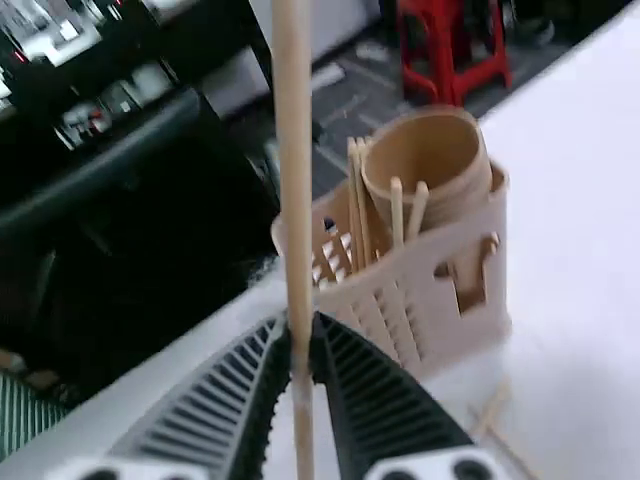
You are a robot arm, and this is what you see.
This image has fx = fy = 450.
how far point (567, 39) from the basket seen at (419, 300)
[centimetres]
Straight line: 183 cm.
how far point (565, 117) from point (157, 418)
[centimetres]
Straight line: 46 cm.
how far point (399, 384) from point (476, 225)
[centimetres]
Straight line: 19 cm.
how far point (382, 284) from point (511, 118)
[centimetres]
Straight line: 28 cm.
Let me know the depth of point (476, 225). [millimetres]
About 267 mm from the camera.
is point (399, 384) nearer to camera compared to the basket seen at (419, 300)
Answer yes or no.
Yes
